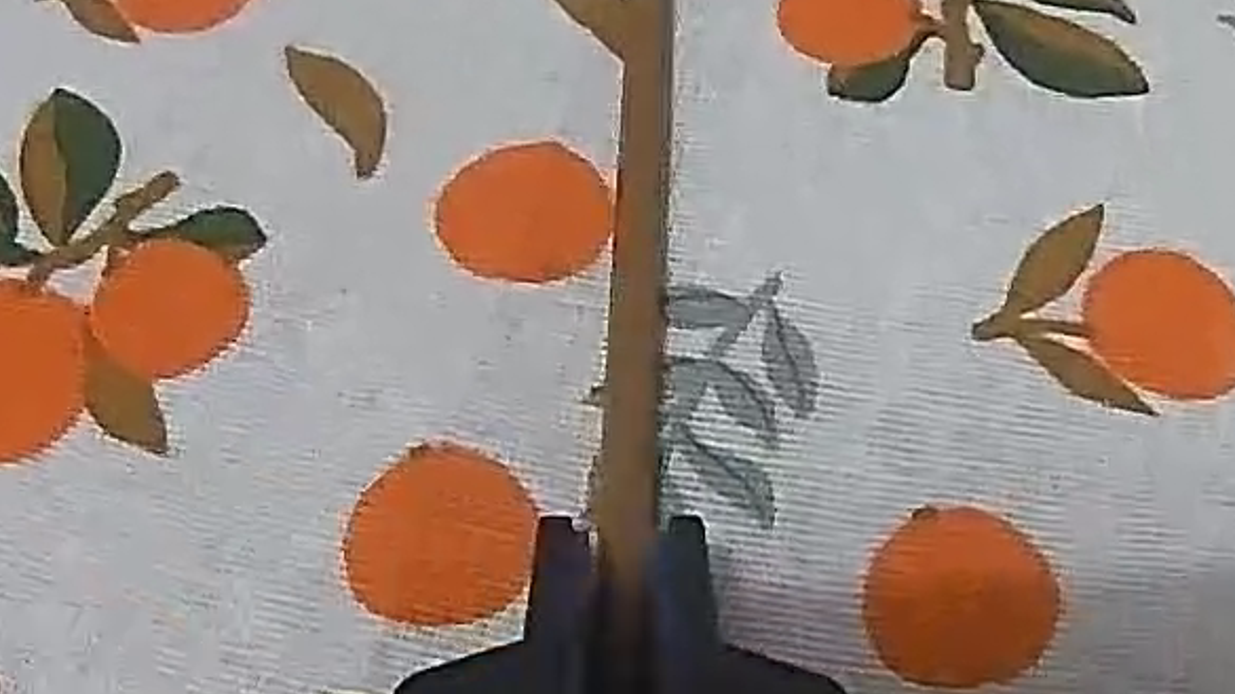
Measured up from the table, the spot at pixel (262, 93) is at 0.0cm.
